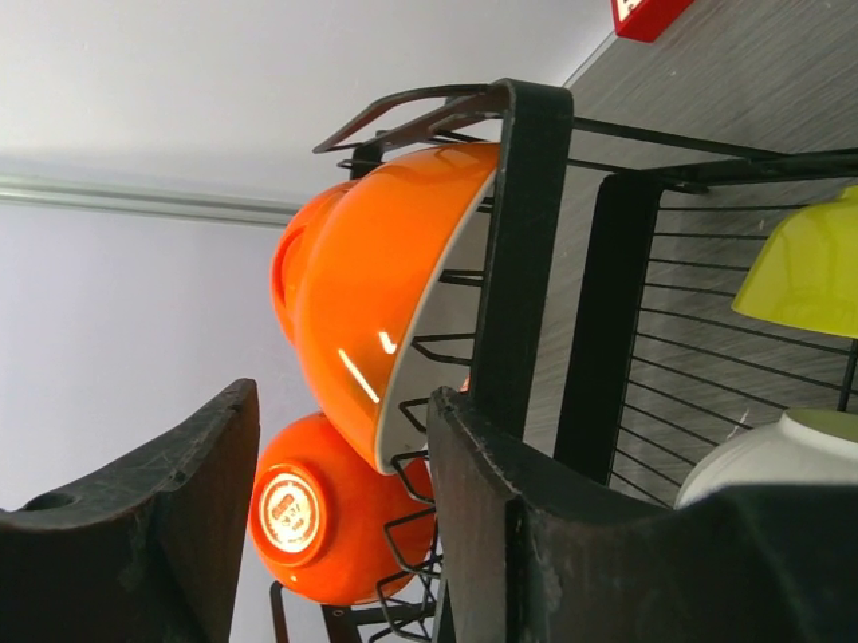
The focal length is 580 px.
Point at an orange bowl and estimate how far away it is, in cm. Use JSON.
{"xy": [405, 224], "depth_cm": 16.1}
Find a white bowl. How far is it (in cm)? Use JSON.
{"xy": [823, 448], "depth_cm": 21.2}
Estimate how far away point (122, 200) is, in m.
0.79
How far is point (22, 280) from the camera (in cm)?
75.0
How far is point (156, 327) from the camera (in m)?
0.78
